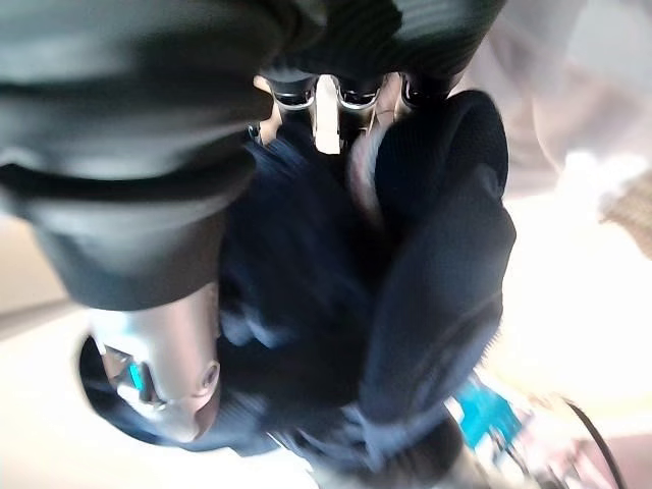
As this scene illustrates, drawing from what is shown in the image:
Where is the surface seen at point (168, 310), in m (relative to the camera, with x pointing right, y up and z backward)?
(-0.035, -0.012, -0.080)

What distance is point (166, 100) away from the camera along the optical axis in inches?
1.93

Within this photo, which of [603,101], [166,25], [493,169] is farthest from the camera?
[603,101]

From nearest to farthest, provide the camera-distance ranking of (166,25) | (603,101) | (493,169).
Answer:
1. (166,25)
2. (493,169)
3. (603,101)

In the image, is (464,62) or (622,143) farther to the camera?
(622,143)

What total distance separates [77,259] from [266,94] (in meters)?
0.051

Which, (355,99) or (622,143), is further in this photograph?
(622,143)

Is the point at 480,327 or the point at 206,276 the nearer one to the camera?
the point at 206,276

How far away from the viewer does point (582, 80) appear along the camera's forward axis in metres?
0.225

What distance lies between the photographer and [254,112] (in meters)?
0.063

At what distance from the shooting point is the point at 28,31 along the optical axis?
0.039 meters

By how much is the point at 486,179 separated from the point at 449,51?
0.154 ft

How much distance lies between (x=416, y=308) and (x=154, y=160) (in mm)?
91

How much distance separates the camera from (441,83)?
96 millimetres

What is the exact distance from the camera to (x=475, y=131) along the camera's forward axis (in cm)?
10.9

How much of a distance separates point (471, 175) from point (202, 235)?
3.48 inches

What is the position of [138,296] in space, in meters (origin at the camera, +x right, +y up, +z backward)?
(-0.041, -0.009, -0.076)

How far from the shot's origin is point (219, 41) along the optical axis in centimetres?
4.8

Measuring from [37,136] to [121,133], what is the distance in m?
0.013

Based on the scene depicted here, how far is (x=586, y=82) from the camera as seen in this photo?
0.737 feet

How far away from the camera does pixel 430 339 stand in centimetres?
11.5

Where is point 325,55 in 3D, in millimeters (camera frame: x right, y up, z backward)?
(3, 48, -75)

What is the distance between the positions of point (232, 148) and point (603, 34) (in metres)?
0.271
